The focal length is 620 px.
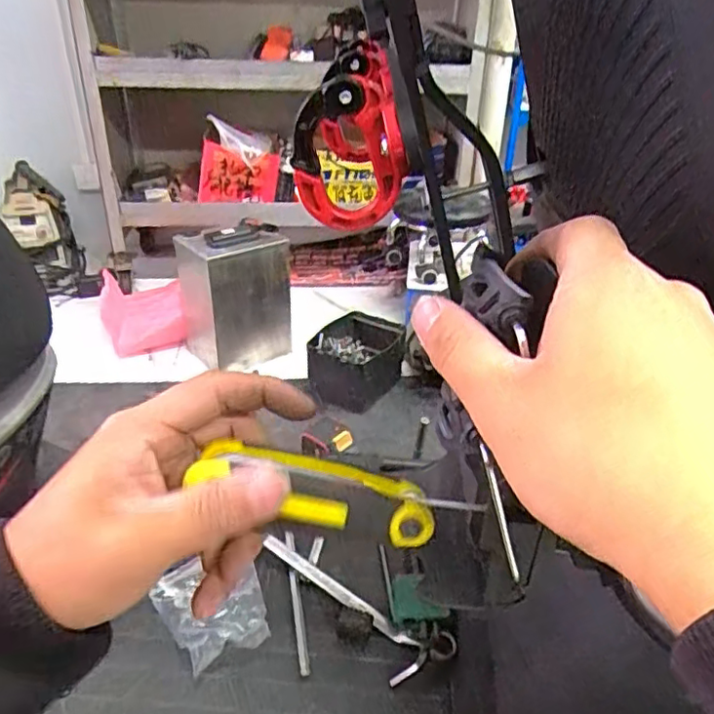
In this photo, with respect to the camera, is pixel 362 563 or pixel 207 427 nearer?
pixel 207 427

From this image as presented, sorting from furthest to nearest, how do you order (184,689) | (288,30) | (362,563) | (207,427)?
1. (288,30)
2. (362,563)
3. (184,689)
4. (207,427)

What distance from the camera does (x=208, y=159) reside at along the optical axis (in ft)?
5.516

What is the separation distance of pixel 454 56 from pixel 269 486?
1724 mm

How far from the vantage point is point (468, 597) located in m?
0.288

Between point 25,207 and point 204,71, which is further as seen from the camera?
point 25,207

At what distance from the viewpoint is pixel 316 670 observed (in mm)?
532

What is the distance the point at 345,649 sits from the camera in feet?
1.799

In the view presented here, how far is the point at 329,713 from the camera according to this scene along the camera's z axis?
504 mm

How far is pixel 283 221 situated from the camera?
1730 millimetres

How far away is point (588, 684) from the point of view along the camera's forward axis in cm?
39.5

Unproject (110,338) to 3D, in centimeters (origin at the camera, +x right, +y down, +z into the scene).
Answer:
(-68.9, -5.1, 172.9)

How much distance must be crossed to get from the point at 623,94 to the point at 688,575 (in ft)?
0.822

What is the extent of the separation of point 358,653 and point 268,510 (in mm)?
353

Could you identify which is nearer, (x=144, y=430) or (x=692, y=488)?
(x=692, y=488)

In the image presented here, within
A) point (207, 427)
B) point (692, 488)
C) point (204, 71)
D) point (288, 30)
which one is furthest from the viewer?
point (288, 30)

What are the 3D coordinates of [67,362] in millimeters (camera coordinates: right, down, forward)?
(-817, 15, 1744)

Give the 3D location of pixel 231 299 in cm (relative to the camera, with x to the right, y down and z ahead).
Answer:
(-31.5, -14.3, 155.1)

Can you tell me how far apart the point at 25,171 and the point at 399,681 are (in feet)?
5.940

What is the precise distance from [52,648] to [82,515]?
2.28 inches

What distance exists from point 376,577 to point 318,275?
4.986 ft

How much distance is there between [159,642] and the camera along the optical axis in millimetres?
534

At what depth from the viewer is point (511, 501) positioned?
0.834 ft
